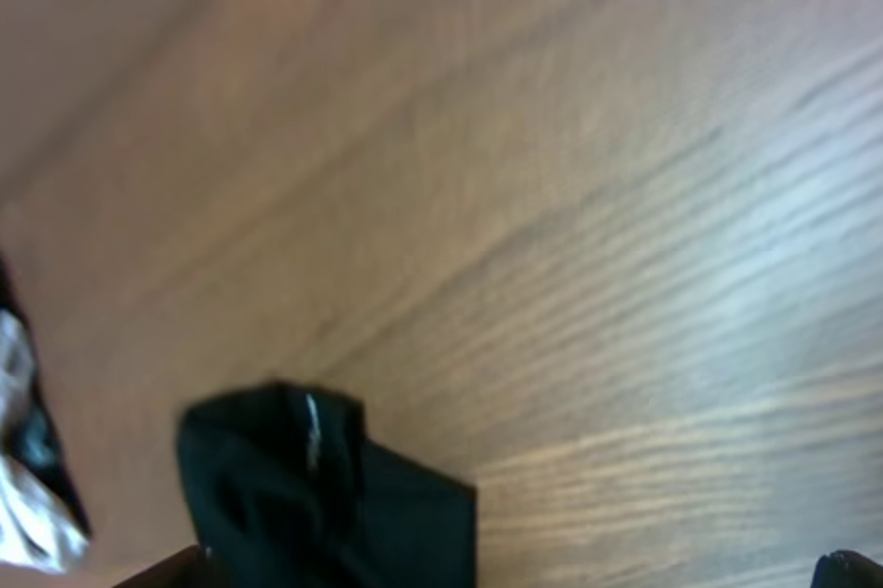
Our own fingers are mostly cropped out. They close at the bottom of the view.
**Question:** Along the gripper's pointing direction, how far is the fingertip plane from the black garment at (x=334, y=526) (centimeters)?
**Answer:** I'd say 26.1 centimeters.

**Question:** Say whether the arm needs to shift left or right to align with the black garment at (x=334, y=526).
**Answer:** Left, judging by the image.

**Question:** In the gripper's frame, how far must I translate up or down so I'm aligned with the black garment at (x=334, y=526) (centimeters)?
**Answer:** It's 20.9 centimeters down in the gripper's frame.

